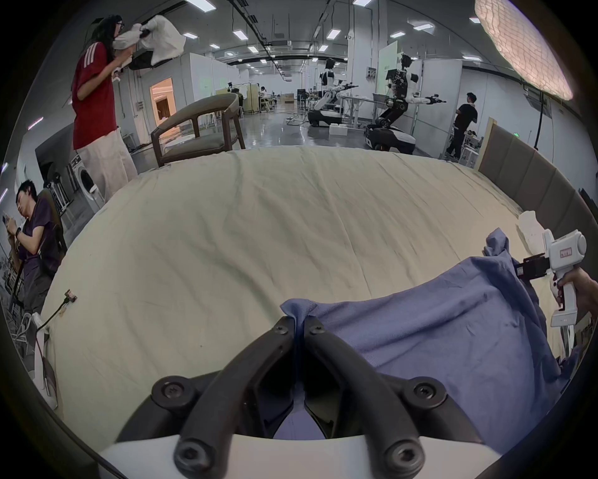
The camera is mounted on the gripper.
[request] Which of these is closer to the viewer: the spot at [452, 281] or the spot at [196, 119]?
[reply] The spot at [452, 281], I think.
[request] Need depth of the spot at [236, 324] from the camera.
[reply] 18.4 centimetres from the camera.
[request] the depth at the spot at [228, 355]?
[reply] The camera is 15.8 centimetres from the spot at [228, 355].
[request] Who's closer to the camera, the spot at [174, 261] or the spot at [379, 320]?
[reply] I'd say the spot at [379, 320].
